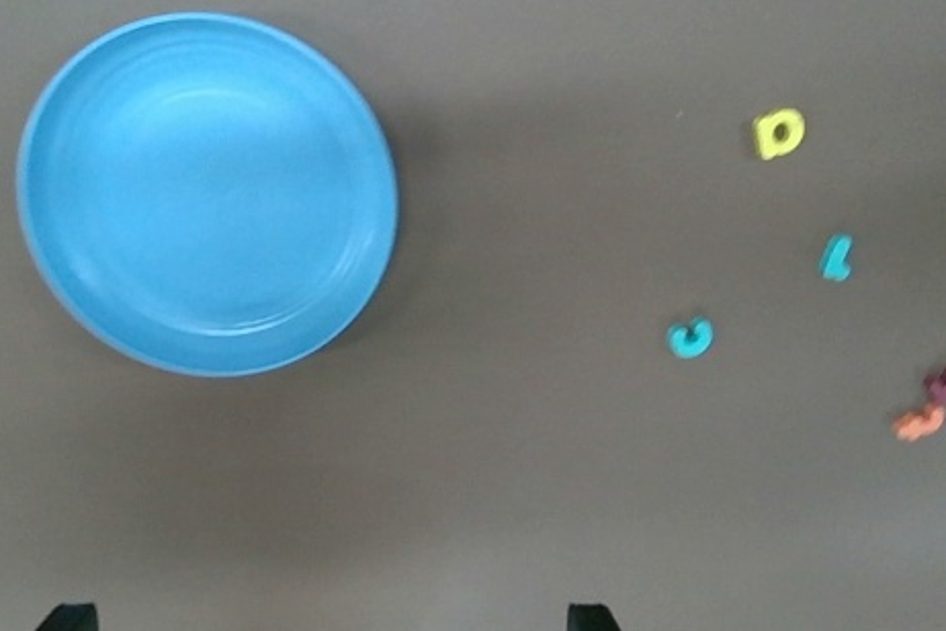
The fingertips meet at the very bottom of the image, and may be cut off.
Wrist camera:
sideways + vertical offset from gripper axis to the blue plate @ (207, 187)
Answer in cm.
left by 8.7, up by 11.1
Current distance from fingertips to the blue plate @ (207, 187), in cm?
31.4
